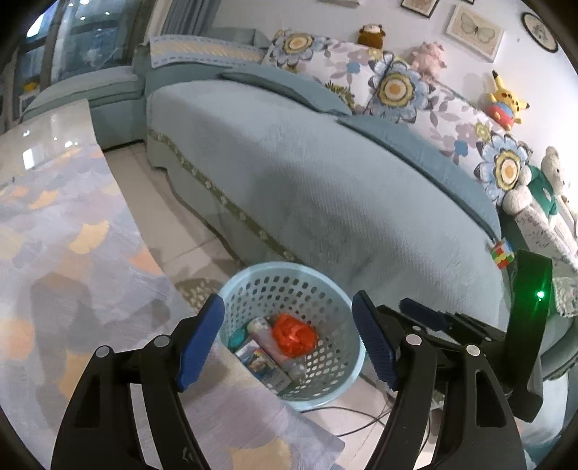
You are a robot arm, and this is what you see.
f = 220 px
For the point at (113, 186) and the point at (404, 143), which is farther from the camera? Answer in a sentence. My answer is the point at (404, 143).
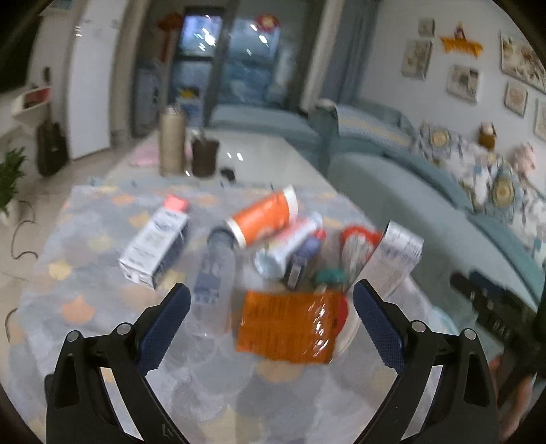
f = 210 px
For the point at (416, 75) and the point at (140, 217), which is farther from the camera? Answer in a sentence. My answer is the point at (416, 75).
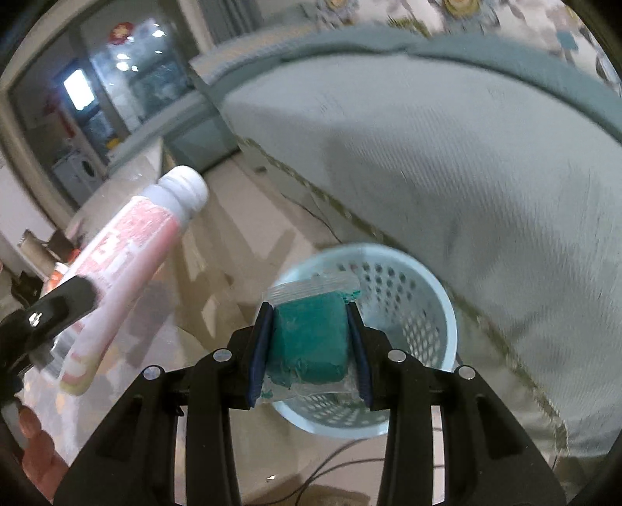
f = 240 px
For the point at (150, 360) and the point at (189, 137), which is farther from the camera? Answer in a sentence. My answer is the point at (189, 137).
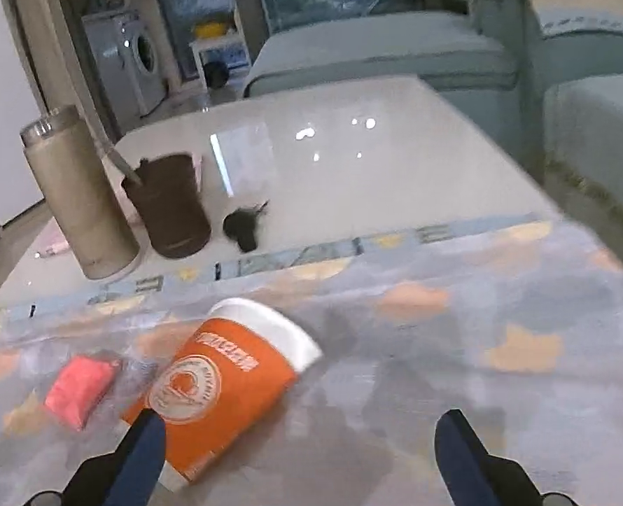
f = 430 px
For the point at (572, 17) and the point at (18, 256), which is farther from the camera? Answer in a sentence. My answer is the point at (18, 256).
